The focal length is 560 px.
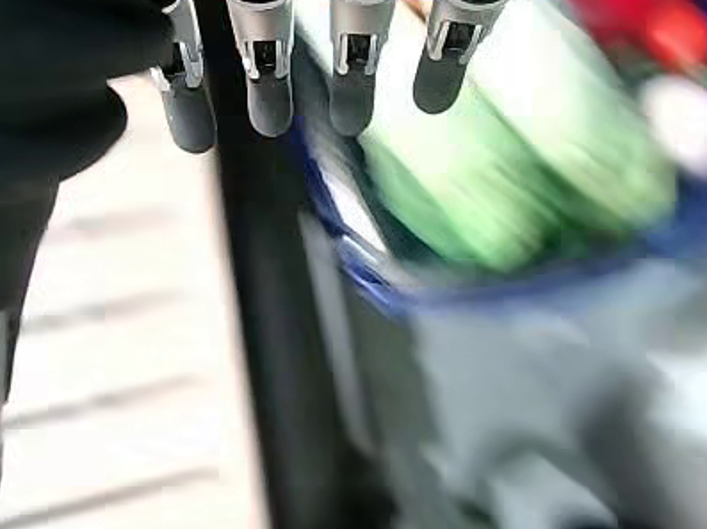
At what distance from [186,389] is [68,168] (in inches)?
18.53

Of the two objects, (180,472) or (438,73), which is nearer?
(438,73)

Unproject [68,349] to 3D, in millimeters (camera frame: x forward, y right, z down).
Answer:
(495, -258, 77)

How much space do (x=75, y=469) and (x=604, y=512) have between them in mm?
653

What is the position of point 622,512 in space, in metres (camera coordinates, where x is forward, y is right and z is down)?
(0.769, 0.341, 0.316)

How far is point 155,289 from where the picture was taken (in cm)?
51.7

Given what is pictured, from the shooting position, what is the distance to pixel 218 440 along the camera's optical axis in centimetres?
49.7

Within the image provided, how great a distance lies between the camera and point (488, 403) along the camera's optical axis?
845 mm

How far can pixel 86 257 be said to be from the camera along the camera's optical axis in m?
0.511

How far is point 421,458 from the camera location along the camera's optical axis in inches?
34.53

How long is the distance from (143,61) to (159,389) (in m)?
0.480

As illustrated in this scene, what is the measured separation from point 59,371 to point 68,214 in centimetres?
14.5

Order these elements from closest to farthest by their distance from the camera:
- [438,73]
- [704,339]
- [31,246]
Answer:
[31,246]
[438,73]
[704,339]

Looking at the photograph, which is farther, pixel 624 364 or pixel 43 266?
pixel 624 364

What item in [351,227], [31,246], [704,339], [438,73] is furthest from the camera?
[704,339]

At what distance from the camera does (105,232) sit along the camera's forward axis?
0.518 meters

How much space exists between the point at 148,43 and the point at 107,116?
0.034ft

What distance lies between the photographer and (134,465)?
48.7 cm

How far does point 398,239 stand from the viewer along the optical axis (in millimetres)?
489

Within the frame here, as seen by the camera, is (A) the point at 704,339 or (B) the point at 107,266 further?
(A) the point at 704,339

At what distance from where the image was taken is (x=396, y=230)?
1.613 ft

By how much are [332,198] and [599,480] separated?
57.4 centimetres

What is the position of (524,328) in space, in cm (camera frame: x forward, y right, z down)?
(82.3, 23.7, 8.9)
